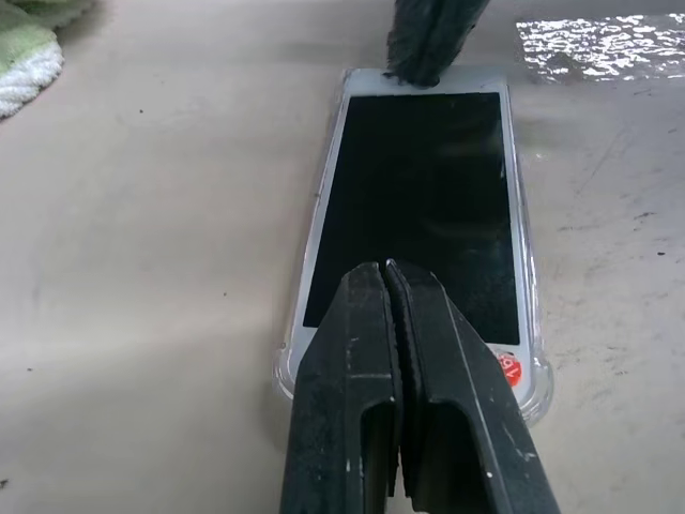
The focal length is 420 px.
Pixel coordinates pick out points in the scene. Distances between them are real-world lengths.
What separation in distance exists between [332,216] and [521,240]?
0.174 feet

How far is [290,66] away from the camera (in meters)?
0.172

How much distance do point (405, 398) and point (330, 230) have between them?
0.067m

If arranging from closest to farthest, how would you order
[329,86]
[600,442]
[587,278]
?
[600,442] < [587,278] < [329,86]

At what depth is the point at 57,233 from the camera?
5.14 inches

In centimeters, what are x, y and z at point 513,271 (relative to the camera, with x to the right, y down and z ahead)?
(4.4, 0.3, 10.9)

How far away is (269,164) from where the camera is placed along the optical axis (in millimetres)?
142

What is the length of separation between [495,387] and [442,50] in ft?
0.390

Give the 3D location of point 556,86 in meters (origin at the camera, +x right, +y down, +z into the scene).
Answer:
(0.080, -0.064, 0.156)

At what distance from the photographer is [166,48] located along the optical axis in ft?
0.604

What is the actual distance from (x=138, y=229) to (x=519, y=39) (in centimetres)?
16.5

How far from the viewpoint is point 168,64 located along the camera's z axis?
178mm

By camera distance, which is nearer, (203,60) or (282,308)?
(282,308)

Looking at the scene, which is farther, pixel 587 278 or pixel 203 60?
pixel 203 60

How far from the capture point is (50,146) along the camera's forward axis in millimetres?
154

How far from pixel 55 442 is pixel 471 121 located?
0.147m

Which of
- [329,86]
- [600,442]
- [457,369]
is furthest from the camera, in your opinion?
[329,86]

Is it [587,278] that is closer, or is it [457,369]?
[457,369]

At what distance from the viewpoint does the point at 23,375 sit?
105mm

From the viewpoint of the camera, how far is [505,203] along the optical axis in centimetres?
12.2

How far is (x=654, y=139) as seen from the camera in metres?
0.138

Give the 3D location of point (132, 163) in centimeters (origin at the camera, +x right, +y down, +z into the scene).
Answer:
(-7.3, -3.3, 14.6)

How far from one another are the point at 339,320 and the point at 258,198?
0.238 ft
